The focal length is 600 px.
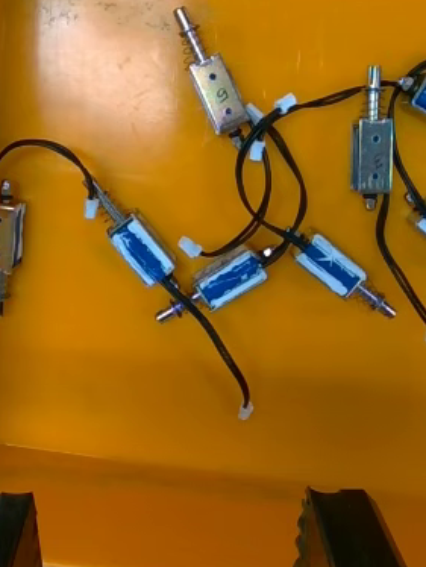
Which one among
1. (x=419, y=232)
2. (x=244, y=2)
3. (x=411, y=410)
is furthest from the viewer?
(x=411, y=410)

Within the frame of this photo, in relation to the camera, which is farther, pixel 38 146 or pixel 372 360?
pixel 372 360

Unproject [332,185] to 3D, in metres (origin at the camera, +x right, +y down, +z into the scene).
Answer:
(0.051, -0.042, 0.258)

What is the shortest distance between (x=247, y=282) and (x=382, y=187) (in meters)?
0.07

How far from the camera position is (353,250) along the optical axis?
0.870 ft

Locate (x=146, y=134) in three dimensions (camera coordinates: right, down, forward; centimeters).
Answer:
(-2.9, -6.4, 25.0)

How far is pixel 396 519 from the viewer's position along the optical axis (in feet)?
0.93

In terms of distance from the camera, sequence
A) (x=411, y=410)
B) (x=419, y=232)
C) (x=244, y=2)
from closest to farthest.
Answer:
(x=244, y=2), (x=419, y=232), (x=411, y=410)

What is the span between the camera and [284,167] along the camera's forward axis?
0.26 meters

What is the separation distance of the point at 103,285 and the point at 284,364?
89 millimetres

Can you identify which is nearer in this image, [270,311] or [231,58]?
[231,58]

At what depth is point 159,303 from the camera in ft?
0.88

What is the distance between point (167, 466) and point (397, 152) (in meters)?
0.18

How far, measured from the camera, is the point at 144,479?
281mm

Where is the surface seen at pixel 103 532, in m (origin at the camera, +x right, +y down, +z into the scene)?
(-0.044, 0.099, 0.245)

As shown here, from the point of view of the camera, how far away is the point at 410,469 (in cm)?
29.3

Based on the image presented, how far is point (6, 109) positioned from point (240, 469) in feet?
0.64

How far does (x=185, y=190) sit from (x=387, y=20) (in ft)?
0.36

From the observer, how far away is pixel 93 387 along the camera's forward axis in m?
0.28

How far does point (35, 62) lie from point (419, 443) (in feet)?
0.80

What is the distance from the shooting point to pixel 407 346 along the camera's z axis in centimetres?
27.7

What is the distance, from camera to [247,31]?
0.24 metres

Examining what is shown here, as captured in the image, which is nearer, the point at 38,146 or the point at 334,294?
the point at 38,146
